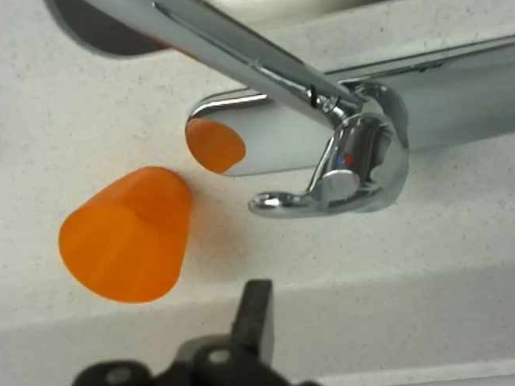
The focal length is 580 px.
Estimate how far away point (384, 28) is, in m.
0.351
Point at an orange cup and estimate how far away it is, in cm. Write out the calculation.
Position in the image: (124, 234)
Endpoints: (79, 281), (191, 199)
Apparent size = √((191 - 79)² + (281 - 199)²) = 139 px
Actual size ≈ 9.2 cm
Depth = focal length × actual size / apparent size = 580 × 9.2 / 139 = 38.4 cm
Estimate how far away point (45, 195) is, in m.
0.433
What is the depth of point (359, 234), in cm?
43.0
